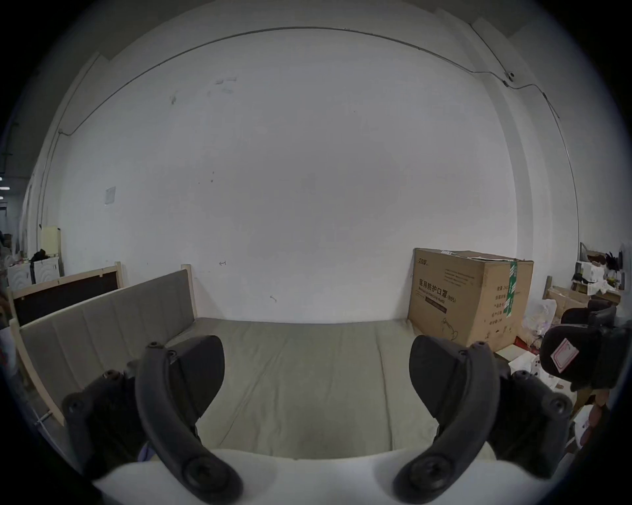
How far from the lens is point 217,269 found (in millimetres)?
1116

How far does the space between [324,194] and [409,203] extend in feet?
1.889

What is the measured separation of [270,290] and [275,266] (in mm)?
159

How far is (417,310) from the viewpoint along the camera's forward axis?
1084mm

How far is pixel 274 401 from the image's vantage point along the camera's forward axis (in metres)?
0.513

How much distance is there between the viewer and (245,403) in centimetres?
48.3

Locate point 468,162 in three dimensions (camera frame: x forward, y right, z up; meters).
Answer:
(1.092, 1.254, 0.748)

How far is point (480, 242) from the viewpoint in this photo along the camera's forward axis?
1170 mm

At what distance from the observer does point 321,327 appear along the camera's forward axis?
1.104 m

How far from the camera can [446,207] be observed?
44.54 inches

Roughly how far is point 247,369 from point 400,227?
117.5 cm

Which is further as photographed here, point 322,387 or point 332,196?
point 332,196

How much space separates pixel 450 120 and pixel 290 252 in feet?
5.632

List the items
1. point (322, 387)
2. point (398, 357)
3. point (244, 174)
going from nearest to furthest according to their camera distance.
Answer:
1. point (322, 387)
2. point (398, 357)
3. point (244, 174)

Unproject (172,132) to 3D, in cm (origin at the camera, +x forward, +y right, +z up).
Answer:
(98.1, -112.7, 94.9)

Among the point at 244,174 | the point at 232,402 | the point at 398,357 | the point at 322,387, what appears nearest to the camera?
the point at 232,402

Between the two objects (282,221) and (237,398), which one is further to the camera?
(282,221)

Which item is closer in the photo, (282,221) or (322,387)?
(322,387)

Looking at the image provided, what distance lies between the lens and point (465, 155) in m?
1.084

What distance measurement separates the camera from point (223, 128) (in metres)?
1.013

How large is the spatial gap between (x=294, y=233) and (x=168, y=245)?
941 millimetres

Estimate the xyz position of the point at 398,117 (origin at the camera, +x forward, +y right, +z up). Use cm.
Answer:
(104.7, 60.2, 99.7)

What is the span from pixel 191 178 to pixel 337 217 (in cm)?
103.0
